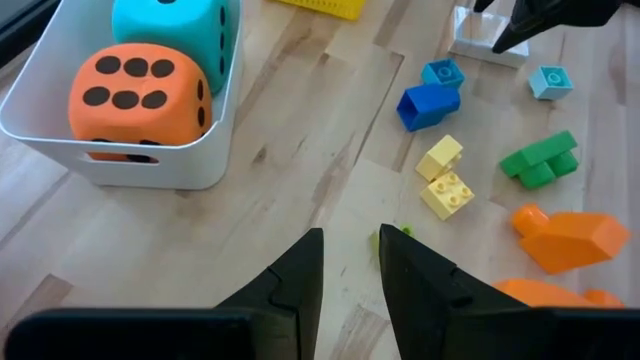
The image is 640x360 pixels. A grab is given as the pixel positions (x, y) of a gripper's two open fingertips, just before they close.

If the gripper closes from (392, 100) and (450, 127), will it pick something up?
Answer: Yes

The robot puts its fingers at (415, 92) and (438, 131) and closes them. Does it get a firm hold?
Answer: Yes

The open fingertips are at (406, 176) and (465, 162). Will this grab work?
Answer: Yes

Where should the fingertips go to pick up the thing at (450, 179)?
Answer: [[410, 187], [464, 178]]

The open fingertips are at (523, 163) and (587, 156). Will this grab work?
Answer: No

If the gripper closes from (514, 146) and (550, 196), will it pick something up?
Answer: Yes

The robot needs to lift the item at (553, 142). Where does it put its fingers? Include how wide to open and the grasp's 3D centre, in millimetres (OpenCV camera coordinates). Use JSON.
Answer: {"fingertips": [[520, 144], [556, 193]], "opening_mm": 58, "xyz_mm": [215, -15, 321]}

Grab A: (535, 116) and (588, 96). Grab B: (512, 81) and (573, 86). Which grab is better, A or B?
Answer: B

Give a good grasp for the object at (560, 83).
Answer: [[523, 73], [565, 103]]

